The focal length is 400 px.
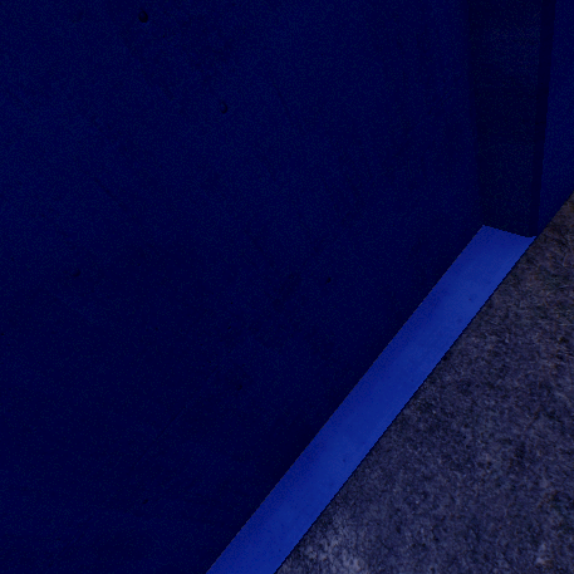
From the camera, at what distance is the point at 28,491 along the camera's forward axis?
200 centimetres

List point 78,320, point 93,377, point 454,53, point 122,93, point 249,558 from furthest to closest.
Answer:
point 249,558, point 454,53, point 93,377, point 78,320, point 122,93

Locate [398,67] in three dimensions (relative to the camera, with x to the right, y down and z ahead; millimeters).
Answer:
(681, -1355, 2688)

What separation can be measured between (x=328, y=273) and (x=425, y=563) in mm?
2411

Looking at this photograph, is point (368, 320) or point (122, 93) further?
point (368, 320)

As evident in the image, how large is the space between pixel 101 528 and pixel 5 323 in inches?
66.2

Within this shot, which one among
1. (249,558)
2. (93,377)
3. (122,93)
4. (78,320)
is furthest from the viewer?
(249,558)

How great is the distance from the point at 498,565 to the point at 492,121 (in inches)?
134

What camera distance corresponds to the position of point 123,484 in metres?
2.46

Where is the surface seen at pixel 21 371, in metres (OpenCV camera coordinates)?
(-1.24, 0.39, 1.75)

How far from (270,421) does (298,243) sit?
1.58 meters

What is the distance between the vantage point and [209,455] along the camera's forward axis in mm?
2948

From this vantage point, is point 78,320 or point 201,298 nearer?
point 78,320

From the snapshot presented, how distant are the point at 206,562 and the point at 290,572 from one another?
81 cm

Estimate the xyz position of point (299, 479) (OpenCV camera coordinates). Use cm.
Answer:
(11, 188, 381)

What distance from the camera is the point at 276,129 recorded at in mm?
2230

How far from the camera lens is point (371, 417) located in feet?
12.7

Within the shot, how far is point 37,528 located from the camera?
2.13 metres

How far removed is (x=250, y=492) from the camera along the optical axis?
3.59 m

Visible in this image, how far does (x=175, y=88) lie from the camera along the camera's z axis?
1777 mm

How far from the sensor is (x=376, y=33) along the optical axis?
245 cm

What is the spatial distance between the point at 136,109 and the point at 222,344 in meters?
1.45

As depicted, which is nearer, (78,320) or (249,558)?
(78,320)
